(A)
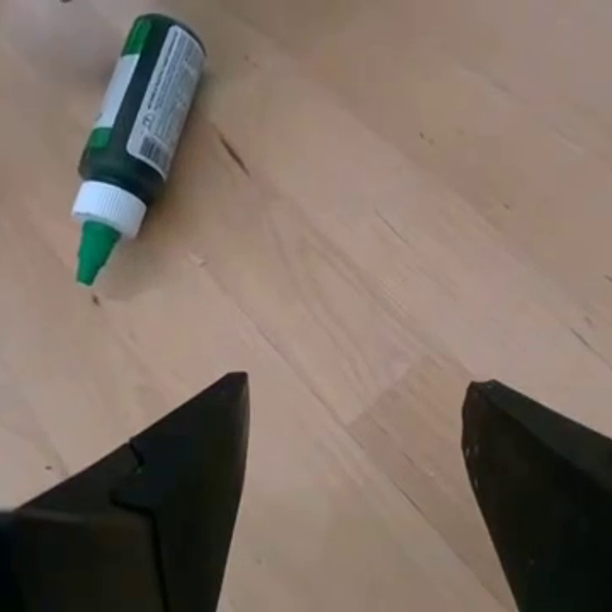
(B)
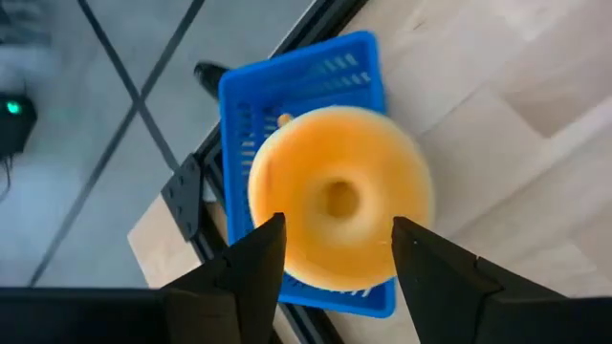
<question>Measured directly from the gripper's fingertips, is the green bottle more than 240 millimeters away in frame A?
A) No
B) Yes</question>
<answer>A</answer>
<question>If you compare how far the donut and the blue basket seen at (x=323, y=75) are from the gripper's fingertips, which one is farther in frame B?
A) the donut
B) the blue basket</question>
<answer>B</answer>
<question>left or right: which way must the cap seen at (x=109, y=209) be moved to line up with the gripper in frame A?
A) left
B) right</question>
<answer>B</answer>
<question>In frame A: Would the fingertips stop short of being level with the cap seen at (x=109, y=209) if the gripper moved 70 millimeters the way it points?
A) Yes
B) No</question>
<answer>A</answer>
